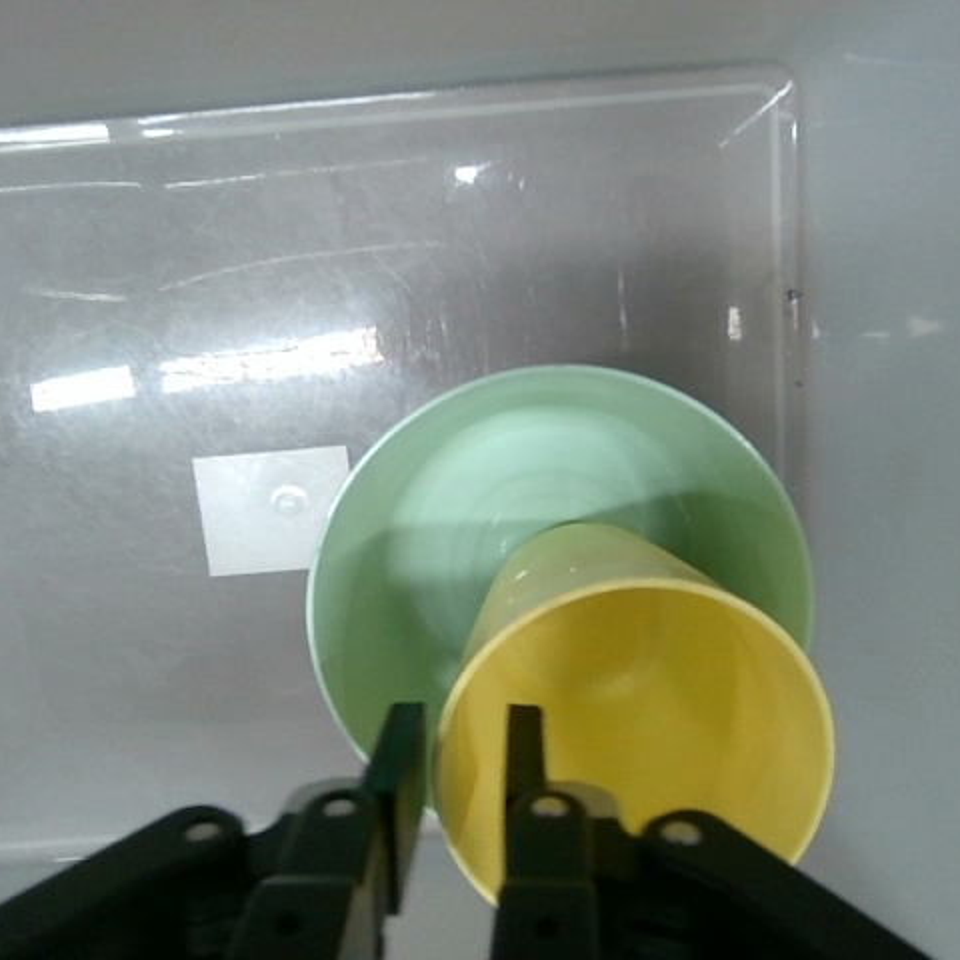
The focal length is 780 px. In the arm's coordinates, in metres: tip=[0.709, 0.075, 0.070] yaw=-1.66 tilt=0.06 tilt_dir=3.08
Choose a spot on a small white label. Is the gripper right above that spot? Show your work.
Small white label: pixel (273, 509)
Where the gripper would land: (463, 781)
Gap right in the image ~ -0.057 m
Gap up in the image ~ 0.049 m
Image right, in the arm's axes = (cos(yaw), sin(yaw)) = (cos(-1.66), sin(-1.66)) = (-0.089, -0.996)
Image up, in the arm's axes = (-sin(yaw), cos(yaw)) = (0.996, -0.089)
Move = gap right * image right + gap up * image up = -0.057 * (-0.089, -0.996) + 0.049 * (0.996, -0.089) = (0.054, 0.052) m
New position = tip + move = (0.709, 0.075) + (0.054, 0.052) = (0.763, 0.127) m
Distance to move = sqrt(0.054**2 + 0.052**2) = 0.075 m
Lined up (within 0.02 m)? 0.075 >= 0.02, so no
